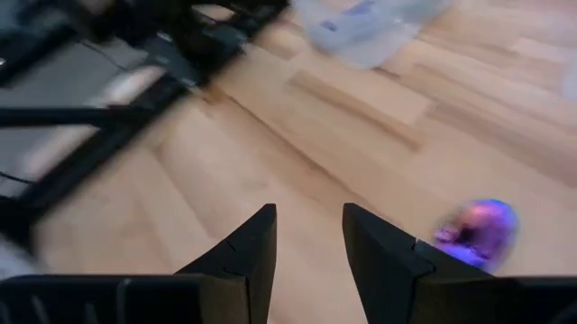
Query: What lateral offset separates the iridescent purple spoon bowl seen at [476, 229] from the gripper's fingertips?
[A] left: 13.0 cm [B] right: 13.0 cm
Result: B
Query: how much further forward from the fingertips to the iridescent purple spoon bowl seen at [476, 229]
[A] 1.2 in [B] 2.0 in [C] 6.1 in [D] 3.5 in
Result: D
